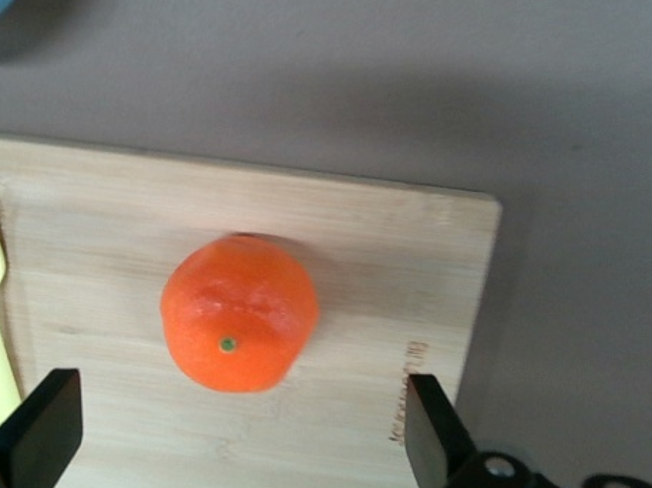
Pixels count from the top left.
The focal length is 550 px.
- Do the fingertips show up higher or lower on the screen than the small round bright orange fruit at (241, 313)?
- lower
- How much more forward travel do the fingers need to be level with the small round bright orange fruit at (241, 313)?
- 8.0 centimetres
